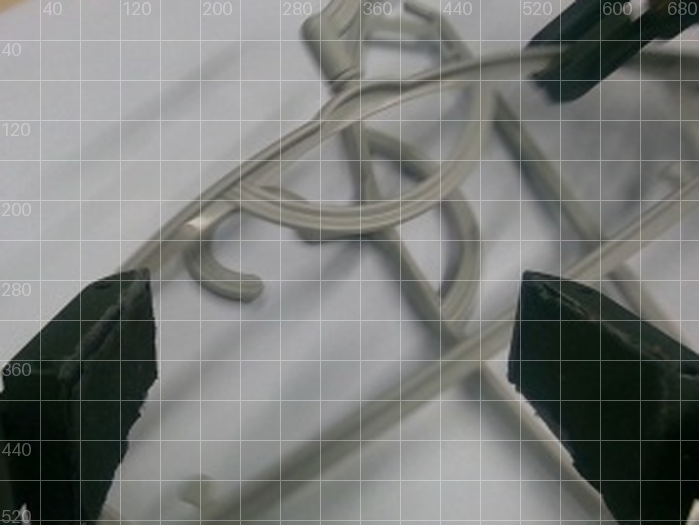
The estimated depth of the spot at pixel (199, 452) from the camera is 17.9 centimeters.
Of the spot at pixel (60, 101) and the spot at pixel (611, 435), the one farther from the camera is the spot at pixel (60, 101).
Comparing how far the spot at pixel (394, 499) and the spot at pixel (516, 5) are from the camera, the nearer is the spot at pixel (394, 499).
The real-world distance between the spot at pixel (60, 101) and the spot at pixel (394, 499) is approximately 26.4 centimeters.
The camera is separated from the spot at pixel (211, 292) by 21.7 centimeters.
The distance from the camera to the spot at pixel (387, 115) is 30.4 centimeters.
